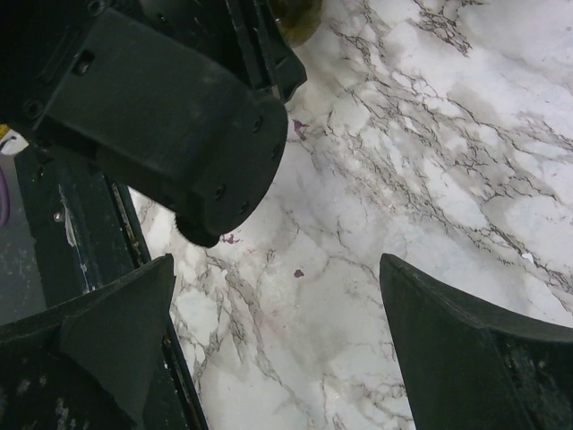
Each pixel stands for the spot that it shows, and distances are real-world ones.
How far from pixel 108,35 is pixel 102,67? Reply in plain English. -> I get 1.0 cm.
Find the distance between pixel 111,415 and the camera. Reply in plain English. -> 9.7 cm, roughly.
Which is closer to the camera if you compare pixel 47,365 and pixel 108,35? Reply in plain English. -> Should be pixel 47,365.
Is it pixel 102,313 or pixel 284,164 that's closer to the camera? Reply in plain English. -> The closer one is pixel 102,313.
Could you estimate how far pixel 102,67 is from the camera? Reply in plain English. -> Roughly 10.3 cm.
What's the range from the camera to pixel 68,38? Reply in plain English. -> The camera is 10.9 cm from pixel 68,38.
